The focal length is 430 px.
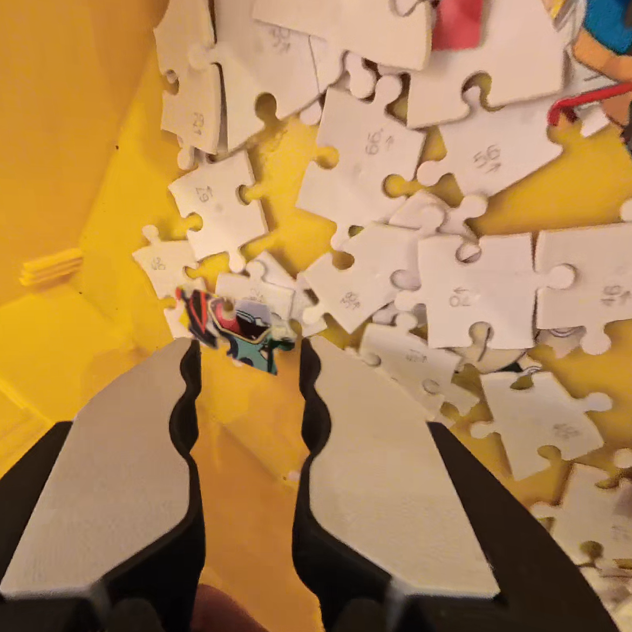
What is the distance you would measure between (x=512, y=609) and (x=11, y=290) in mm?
168

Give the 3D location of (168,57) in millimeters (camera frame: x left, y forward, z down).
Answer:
(40, 119, -66)

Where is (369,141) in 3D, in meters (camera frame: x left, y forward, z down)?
(-0.011, 0.113, -0.040)

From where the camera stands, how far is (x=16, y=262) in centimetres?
13.6

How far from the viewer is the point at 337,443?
0.085m

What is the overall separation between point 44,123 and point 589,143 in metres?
0.124

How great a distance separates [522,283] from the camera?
111 millimetres

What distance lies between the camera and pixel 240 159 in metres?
0.124

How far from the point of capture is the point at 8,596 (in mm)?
50

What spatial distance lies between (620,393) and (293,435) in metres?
0.098

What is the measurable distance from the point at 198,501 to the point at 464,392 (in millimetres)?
86

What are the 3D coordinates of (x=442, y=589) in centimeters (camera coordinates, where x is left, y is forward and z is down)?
(-1.8, 6.0, 3.9)

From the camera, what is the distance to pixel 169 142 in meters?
0.133

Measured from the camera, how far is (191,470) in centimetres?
7.4

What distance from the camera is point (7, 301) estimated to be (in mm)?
147

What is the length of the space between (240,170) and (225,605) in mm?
120

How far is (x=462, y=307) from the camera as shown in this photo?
117 mm
